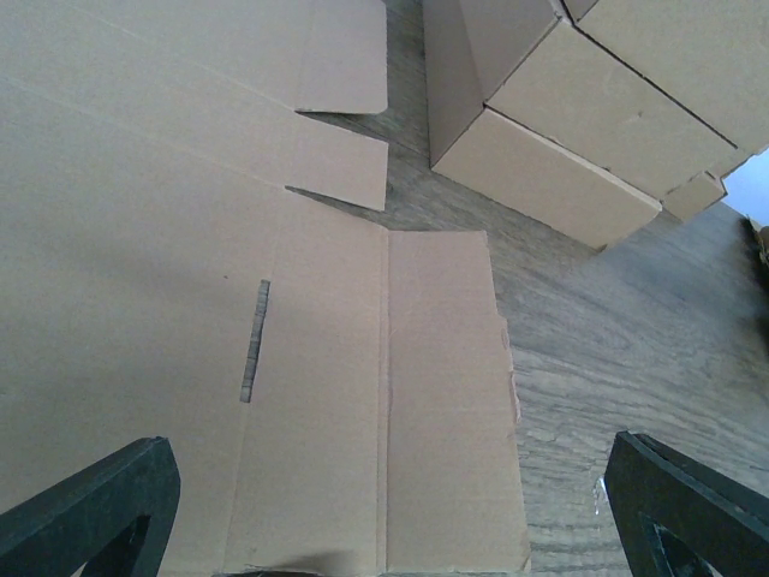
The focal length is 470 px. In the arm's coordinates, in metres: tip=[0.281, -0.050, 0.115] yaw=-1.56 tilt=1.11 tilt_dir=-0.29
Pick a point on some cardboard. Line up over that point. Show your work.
Cardboard: at (498, 159)
Where the gripper would land: (248, 527)
Offset right in the picture ≈ 0.128 m
Offset up in the picture ≈ 0.235 m
Picture right, in the arm's axes = (cos(yaw), sin(yaw)) = (cos(-1.56), sin(-1.56)) = (0.011, -1.000)
Picture up, in the arm's axes = (-sin(yaw), cos(yaw)) = (1.000, 0.011)
Move = offset right × picture right + offset up × picture up = 0.128 × (0.011, -1.000) + 0.235 × (1.000, 0.011) = (0.236, -0.125) m
Goal = tip + move = (0.281, -0.050) + (0.236, -0.125) = (0.517, -0.175) m
Length of the move = √(0.236² + (-0.125)²) = 0.267 m
Lined up before the move (within 0.02 m)? 0.267 ≥ 0.02, so no
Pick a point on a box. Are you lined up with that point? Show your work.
Box: at (701, 51)
Where the gripper would land: (248, 527)
Offset right in the picture ≈ 0.171 m
Offset up in the picture ≈ 0.229 m
Picture right, in the arm's axes = (cos(yaw), sin(yaw)) = (cos(-1.56), sin(-1.56)) = (0.011, -1.000)
Picture up, in the arm's axes = (-sin(yaw), cos(yaw)) = (1.000, 0.011)
Move = offset right × picture right + offset up × picture up = 0.171 × (0.011, -1.000) + 0.229 × (1.000, 0.011) = (0.231, -0.168) m
Goal = tip + move = (0.281, -0.050) + (0.231, -0.168) = (0.512, -0.218) m
Length of the move = √(0.231² + (-0.168)²) = 0.286 m
Lined up (within 0.02 m)? 0.286 ≥ 0.02, so no
